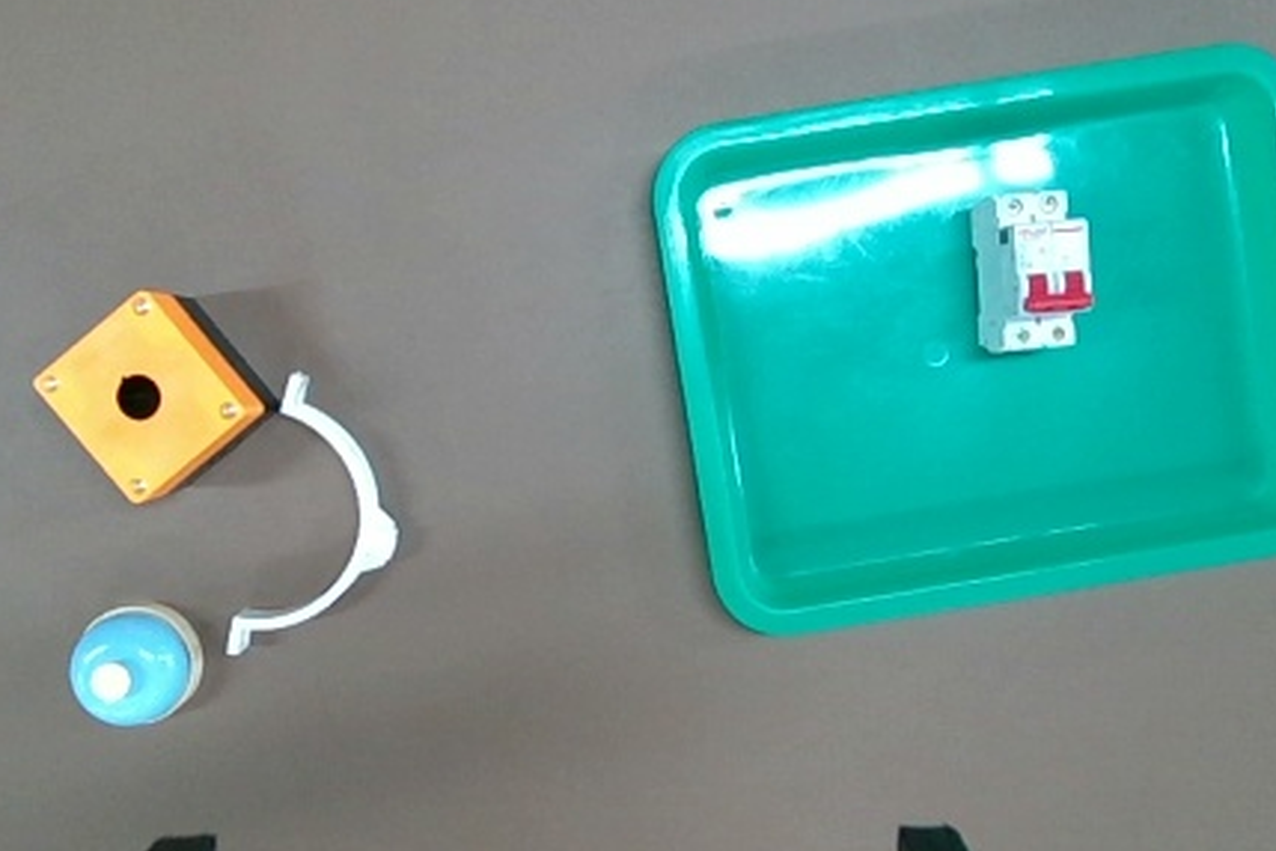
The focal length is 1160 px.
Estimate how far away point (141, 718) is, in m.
0.60
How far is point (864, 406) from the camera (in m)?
0.62
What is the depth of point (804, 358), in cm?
61.4
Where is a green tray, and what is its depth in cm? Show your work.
Pixel: (703, 432)
Opposite edges: (965, 84), (1045, 592)
Span in pixels = √((1045 − 965)² + (592 − 84)²) = 514 px
Actual span ≈ 26.5 cm
Distance from the camera = focal length × actual span / span in pixels = 1160 × 26.5 / 514 = 59.8 cm
